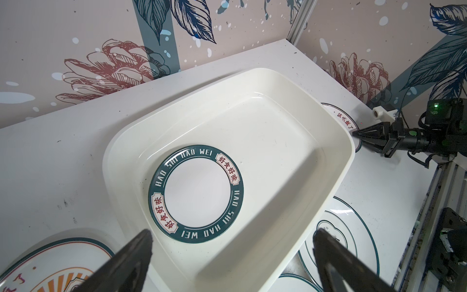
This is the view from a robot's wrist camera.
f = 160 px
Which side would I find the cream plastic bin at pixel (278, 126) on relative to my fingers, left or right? Right.
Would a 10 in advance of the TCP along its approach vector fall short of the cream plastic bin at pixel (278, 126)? Yes.
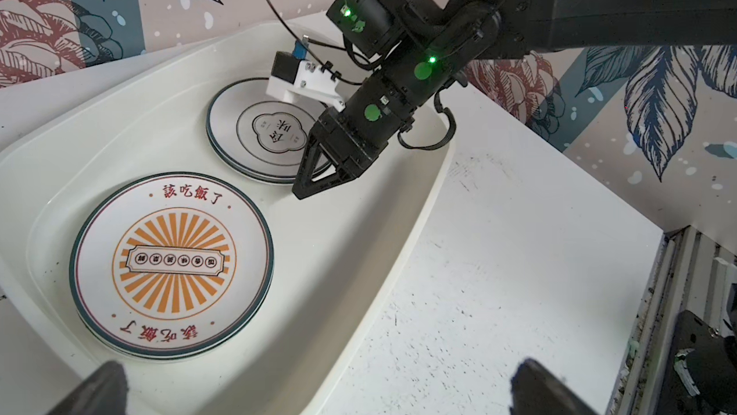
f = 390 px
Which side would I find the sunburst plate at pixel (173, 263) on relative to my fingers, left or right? Left.
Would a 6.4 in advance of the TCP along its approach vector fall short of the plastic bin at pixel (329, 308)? Yes.
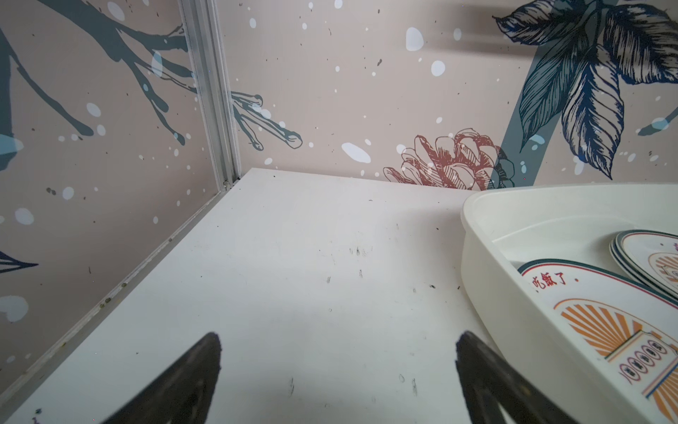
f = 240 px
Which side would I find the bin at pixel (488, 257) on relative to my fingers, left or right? Right.
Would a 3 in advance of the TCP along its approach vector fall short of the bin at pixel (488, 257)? Yes.
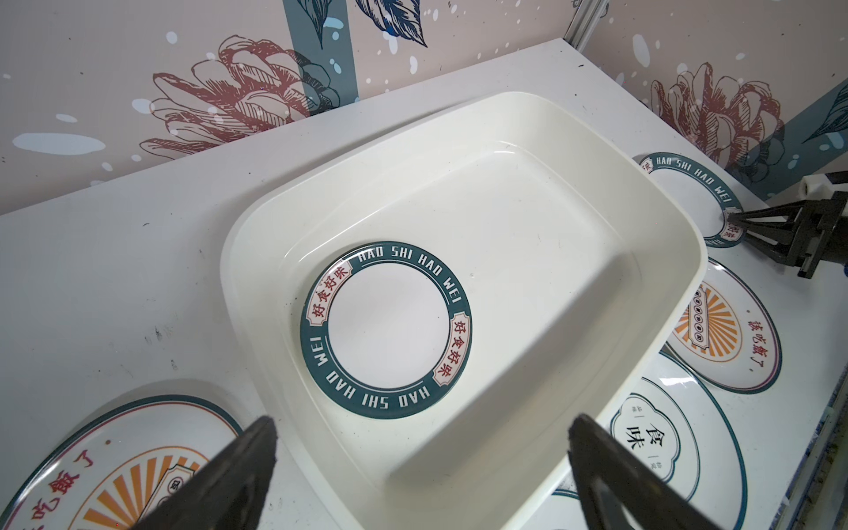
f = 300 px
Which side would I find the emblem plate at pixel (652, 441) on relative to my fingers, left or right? Right.
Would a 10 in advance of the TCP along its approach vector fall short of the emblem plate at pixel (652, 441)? No.
